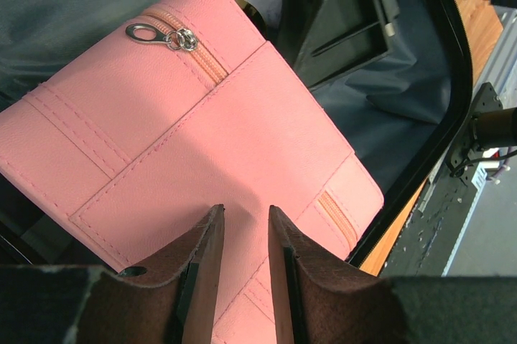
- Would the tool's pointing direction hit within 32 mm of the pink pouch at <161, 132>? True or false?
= False
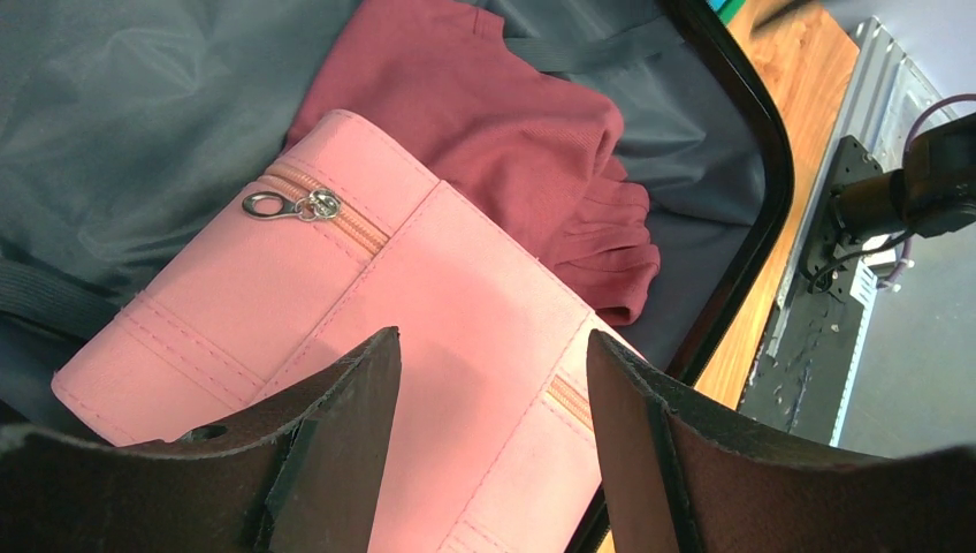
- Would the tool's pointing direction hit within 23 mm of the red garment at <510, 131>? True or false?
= False
